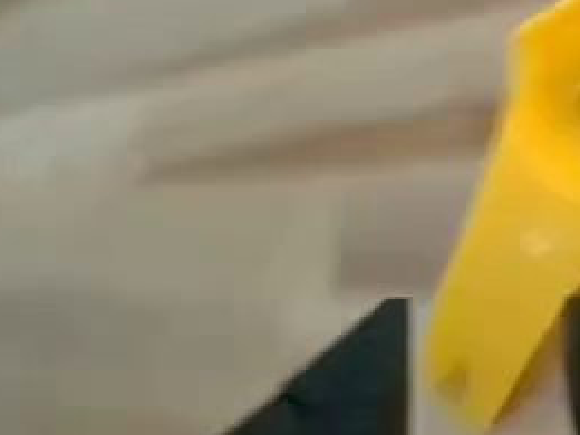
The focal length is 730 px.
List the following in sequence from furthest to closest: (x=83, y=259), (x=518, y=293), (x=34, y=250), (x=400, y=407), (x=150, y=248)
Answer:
(x=34, y=250) > (x=83, y=259) > (x=150, y=248) > (x=518, y=293) > (x=400, y=407)

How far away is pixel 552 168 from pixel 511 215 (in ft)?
0.051

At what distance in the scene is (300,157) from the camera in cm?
26.0

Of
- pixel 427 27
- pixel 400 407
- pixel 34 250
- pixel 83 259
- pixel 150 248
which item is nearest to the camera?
pixel 400 407

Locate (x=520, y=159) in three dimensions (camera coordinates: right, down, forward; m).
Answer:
(0.058, -0.015, 0.177)

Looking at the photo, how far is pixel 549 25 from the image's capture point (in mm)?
173

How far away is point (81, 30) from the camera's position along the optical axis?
37.3 cm

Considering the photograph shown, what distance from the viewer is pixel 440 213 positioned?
216 mm

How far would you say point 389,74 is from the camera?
23.5 cm

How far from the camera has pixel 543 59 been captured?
0.578 feet

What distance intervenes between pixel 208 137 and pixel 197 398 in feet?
0.332

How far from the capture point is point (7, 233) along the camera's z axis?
40.4 cm

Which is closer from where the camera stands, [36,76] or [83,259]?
[83,259]

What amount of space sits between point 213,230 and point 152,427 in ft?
0.275

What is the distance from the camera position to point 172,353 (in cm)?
30.0

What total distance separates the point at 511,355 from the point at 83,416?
0.722 ft

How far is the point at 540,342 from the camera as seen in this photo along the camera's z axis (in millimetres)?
189

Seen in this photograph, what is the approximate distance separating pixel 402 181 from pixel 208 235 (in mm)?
94

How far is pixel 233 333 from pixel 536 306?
0.131 metres

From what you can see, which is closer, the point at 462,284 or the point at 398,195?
the point at 462,284

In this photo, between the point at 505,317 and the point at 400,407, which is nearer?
the point at 400,407

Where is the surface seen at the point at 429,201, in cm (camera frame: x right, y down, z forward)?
(4.3, -0.5, 21.9)

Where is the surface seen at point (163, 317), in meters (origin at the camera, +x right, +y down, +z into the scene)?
(-0.049, 0.040, 0.306)
